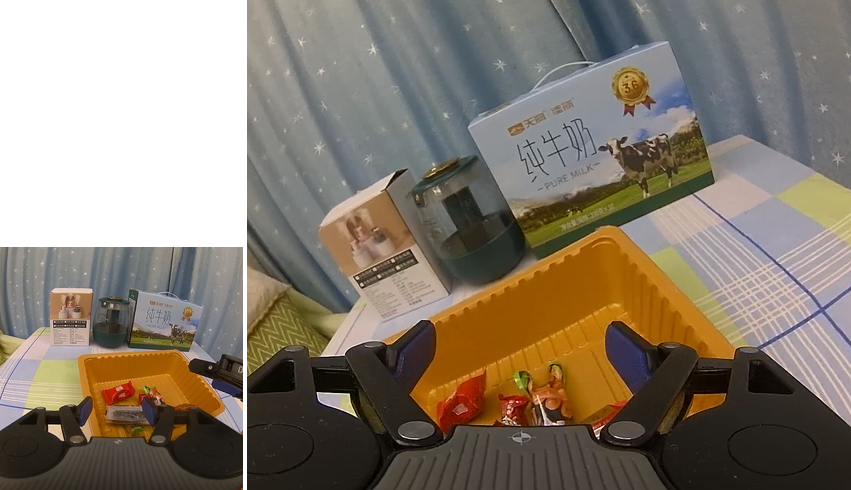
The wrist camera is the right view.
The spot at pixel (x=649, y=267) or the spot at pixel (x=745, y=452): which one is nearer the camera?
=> spot at pixel (x=745, y=452)
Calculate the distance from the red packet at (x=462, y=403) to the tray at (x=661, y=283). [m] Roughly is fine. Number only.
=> 0.19
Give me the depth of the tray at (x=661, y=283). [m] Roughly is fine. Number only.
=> 0.24
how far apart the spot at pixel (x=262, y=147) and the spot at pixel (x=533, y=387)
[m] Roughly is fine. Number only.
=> 1.18
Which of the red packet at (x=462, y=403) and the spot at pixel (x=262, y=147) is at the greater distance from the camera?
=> spot at pixel (x=262, y=147)
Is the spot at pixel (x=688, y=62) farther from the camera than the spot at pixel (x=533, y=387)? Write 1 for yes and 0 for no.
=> 1
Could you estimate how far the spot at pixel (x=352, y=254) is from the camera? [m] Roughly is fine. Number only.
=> 0.46
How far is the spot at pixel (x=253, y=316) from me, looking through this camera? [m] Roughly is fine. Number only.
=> 0.84
